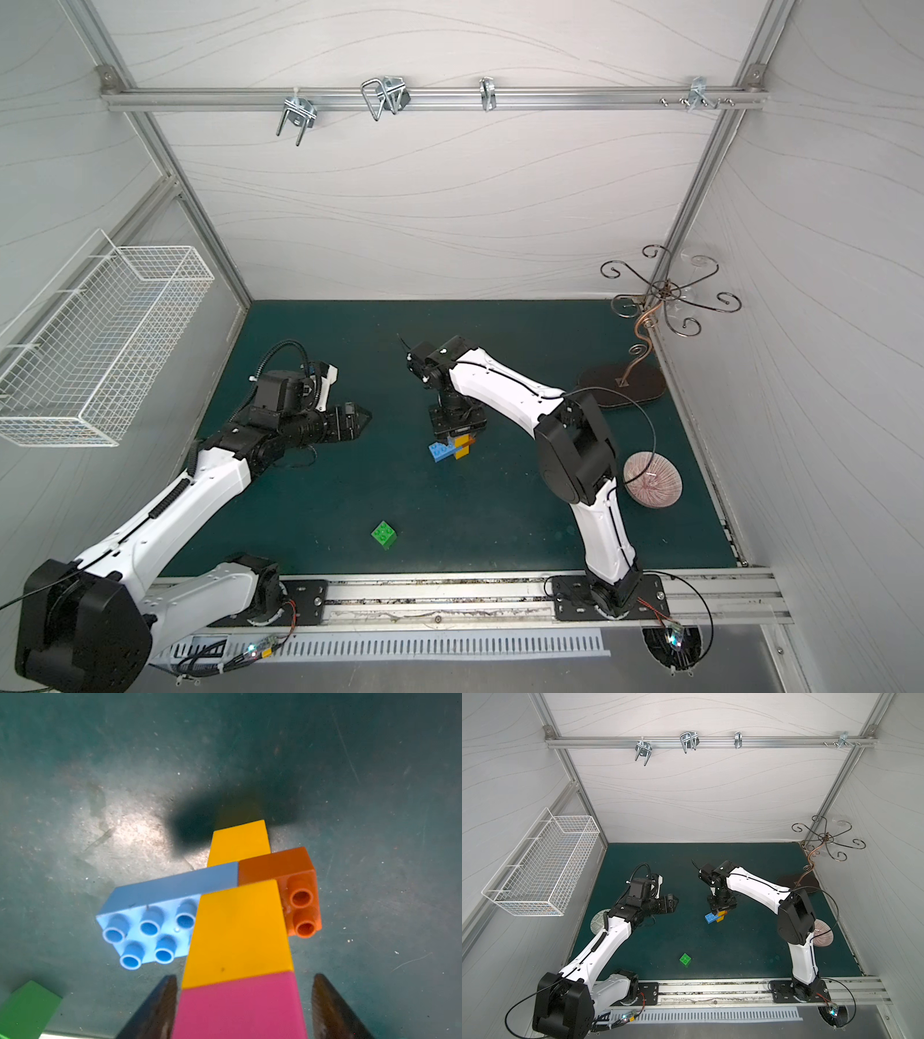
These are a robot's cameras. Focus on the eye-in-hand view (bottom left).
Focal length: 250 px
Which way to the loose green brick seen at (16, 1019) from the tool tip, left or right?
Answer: Going by the photo, left.
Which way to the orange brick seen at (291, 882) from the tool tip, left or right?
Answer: Going by the photo, right.
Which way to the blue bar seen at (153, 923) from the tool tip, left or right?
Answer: Going by the photo, left.
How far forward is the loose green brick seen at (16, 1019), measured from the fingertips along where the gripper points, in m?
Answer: Approx. 0.054 metres.
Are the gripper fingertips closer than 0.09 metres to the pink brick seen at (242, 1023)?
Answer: Yes
